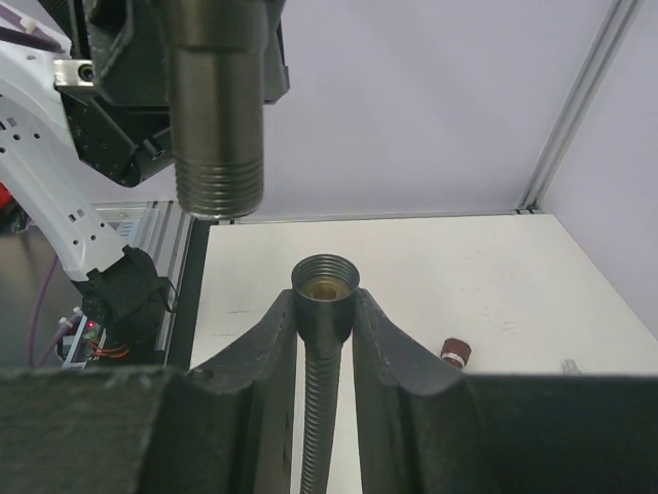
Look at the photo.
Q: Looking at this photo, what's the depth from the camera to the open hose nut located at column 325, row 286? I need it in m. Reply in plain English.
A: The z-distance from the camera to the open hose nut located at column 325, row 286 is 0.138m.
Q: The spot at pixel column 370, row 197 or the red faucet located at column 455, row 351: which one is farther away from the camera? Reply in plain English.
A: Comparing the spot at pixel column 370, row 197 with the red faucet located at column 455, row 351, the object at greater depth is the spot at pixel column 370, row 197.
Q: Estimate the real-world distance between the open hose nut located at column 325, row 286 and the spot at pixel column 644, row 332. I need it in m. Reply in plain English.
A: The spot at pixel column 644, row 332 lies at a distance from the open hose nut located at column 325, row 286 of about 0.694m.
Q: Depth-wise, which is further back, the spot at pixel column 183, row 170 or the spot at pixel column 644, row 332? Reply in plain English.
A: In this photo, of the spot at pixel column 183, row 170 and the spot at pixel column 644, row 332, the more distant one is the spot at pixel column 644, row 332.
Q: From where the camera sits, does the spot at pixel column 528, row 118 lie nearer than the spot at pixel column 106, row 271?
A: Nope.
